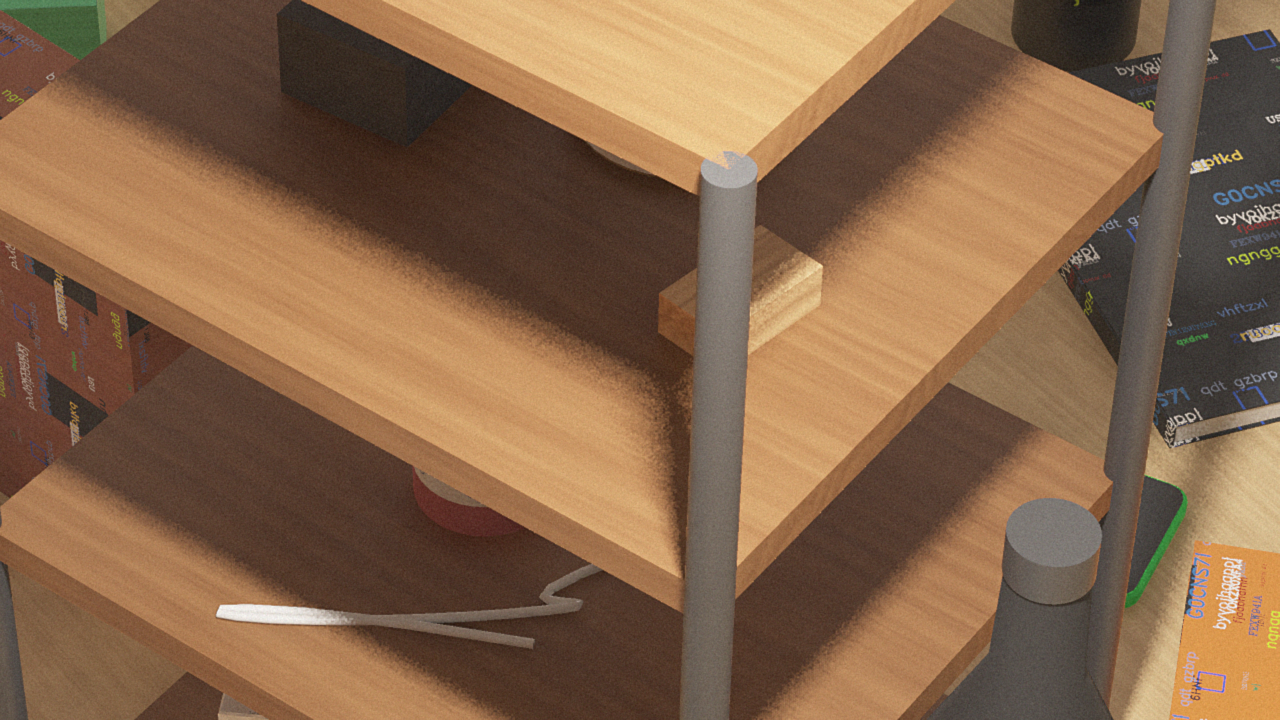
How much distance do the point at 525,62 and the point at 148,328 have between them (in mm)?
478

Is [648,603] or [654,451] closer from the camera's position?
[654,451]

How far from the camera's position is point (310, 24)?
4.263 ft

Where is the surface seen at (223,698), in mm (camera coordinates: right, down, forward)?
(-153, 125, 1466)

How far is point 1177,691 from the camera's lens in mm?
1574

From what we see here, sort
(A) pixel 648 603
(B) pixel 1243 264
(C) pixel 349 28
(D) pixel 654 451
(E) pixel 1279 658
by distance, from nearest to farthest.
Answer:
(D) pixel 654 451
(C) pixel 349 28
(A) pixel 648 603
(E) pixel 1279 658
(B) pixel 1243 264

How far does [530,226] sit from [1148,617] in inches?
17.73

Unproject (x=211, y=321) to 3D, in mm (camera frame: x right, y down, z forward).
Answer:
(-134, -12, 1245)

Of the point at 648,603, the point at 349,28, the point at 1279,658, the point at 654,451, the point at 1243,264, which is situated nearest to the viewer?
the point at 654,451

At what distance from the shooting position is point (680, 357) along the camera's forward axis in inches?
48.72

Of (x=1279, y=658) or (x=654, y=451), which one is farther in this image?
(x=1279, y=658)

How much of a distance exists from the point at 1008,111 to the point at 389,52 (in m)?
0.208

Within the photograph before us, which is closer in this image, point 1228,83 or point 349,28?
point 349,28

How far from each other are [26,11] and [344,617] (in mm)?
532

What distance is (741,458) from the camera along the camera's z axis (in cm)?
112.3

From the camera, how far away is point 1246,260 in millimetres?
1767

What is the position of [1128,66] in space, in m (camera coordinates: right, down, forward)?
(0.229, -0.137, 1.863)

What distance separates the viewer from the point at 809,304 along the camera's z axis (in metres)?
1.251

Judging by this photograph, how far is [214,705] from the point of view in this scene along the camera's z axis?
1566 millimetres

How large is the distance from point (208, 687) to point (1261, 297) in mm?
503

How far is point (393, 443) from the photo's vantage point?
1.221 metres

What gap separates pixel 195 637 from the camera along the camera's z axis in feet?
4.496

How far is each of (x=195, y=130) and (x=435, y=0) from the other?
23.0 centimetres
